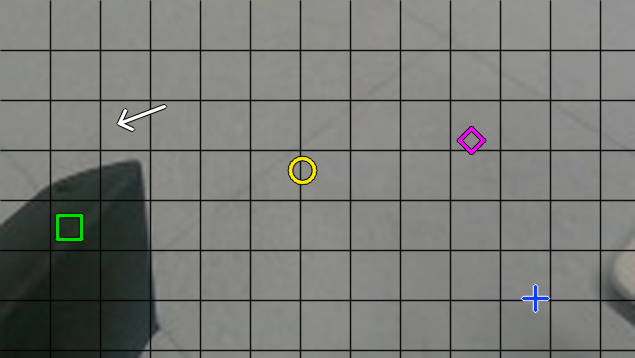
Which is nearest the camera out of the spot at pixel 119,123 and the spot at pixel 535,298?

the spot at pixel 535,298

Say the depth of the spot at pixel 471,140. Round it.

0.16 m

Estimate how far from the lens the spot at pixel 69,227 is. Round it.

0.08 m

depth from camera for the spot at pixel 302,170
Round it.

0.16 m

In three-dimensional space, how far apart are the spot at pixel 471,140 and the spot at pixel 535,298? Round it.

0.04 m

